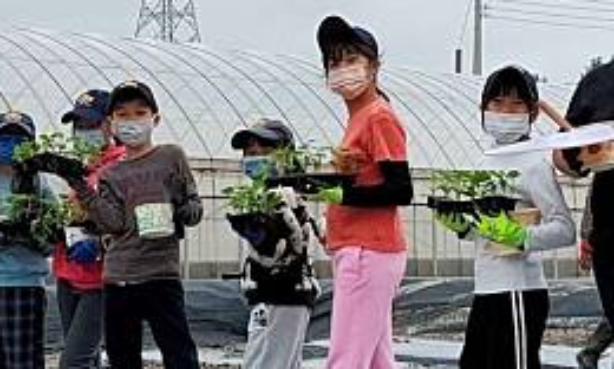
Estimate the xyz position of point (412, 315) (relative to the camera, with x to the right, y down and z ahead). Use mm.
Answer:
(977, 1222, 15738)

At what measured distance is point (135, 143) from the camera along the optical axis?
18.5ft

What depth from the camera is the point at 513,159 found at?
447 cm

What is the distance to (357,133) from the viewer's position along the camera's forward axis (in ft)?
16.3

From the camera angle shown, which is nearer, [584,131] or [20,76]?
[584,131]

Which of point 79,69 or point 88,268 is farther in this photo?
point 79,69

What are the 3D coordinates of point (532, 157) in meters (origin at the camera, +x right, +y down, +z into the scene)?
(0.60, -0.07, 4.49)

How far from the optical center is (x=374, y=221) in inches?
196

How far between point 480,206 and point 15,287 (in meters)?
1.90

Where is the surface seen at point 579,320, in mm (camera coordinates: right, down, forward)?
(2559, 1278, 15974)

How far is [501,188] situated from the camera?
4792mm

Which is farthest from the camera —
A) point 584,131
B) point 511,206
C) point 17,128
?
point 17,128

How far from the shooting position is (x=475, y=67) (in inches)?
2429

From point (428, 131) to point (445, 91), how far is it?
8.10 ft

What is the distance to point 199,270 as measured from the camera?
20369 mm

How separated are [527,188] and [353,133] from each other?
556mm

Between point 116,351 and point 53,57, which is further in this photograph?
point 53,57

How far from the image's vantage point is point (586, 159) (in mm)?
4092

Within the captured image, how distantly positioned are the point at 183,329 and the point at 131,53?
1869 cm

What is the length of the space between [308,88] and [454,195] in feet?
65.9

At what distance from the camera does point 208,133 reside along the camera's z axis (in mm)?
22051

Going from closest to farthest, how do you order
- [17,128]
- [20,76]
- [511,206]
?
[511,206], [17,128], [20,76]

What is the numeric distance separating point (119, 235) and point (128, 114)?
412 mm
